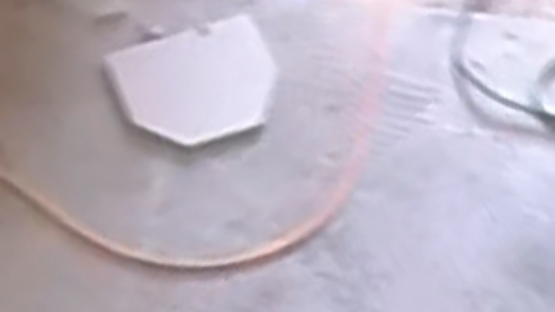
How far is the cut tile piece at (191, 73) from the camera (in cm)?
161.8
